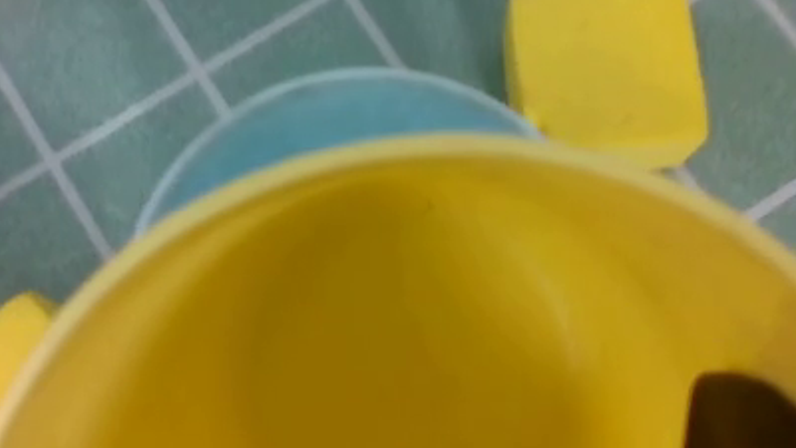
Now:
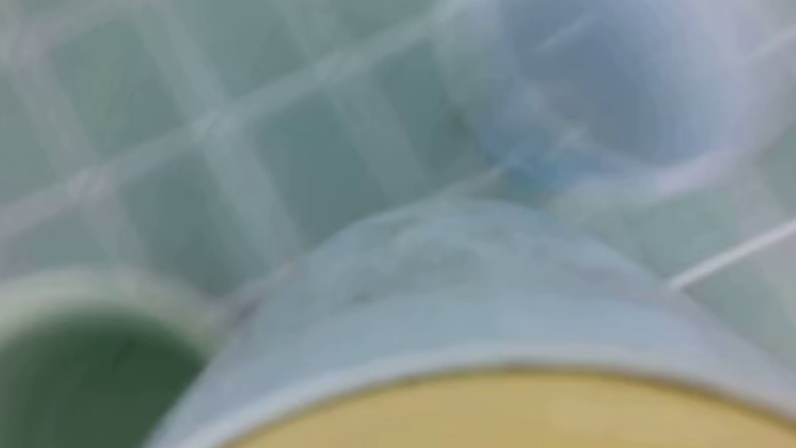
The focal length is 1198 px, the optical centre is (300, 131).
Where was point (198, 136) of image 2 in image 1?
out of view
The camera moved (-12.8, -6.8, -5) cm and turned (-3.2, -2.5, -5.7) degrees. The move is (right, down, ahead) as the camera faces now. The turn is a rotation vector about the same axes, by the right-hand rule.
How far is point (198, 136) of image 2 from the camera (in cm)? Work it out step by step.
Match in image 1: out of view, so can't triangulate
Estimated depth ≈ 36.0 cm
